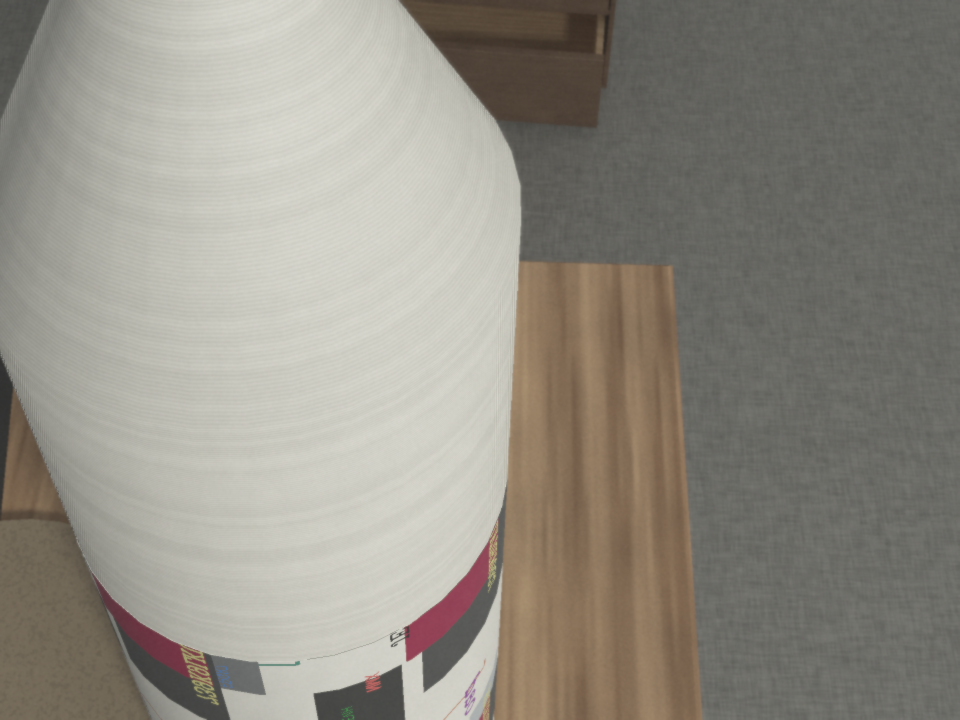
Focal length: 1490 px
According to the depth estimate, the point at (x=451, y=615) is 11.5 inches from the camera.
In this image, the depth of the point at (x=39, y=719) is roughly 16.8 inches.
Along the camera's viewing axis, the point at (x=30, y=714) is 16.8 inches out.
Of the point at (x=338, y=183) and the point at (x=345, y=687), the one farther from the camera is the point at (x=345, y=687).
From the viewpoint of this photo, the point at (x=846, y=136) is 74.6 inches away.
